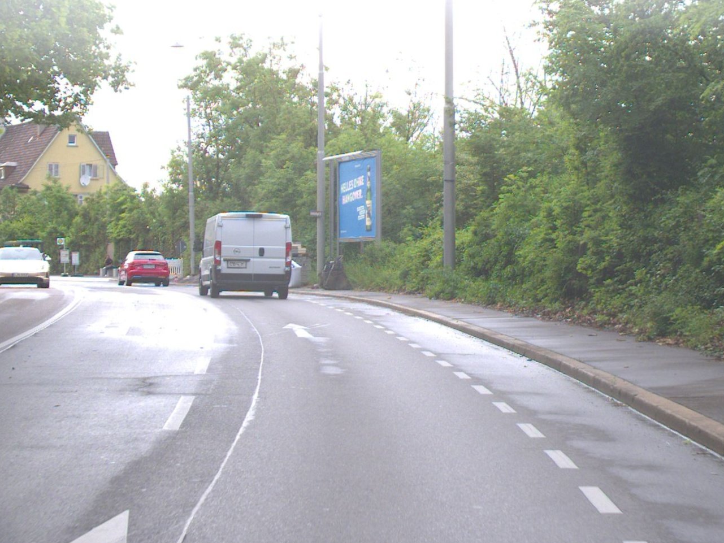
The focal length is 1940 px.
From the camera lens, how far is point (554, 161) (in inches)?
1677

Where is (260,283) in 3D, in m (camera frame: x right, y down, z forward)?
(-2.59, 0.32, 49.66)

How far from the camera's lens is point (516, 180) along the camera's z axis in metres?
44.4

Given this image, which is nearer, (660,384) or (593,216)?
(660,384)

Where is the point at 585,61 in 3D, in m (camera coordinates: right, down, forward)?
(3.33, -3.10, 28.81)

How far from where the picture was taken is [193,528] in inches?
381

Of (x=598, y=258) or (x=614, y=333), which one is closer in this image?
(x=614, y=333)

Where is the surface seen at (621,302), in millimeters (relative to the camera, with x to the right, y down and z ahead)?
(4090, 488, 30502)

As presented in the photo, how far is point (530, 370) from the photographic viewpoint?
21.2 meters

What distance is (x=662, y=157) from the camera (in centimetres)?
2860

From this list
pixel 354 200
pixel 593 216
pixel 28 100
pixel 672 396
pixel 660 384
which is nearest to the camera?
pixel 672 396

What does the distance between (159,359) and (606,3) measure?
1554 centimetres

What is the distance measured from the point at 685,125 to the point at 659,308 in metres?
2.81

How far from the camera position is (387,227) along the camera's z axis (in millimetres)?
62050

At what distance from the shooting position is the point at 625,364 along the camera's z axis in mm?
20610

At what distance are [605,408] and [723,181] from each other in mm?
10258

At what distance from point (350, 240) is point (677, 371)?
4702 centimetres

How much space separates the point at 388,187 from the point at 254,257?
43.0ft

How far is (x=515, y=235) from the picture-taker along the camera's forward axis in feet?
133

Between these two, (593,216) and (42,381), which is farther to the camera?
(593,216)

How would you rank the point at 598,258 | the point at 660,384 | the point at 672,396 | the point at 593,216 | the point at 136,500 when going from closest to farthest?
the point at 136,500
the point at 672,396
the point at 660,384
the point at 598,258
the point at 593,216

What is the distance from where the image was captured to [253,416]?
607 inches

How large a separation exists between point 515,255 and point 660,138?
12.1 meters
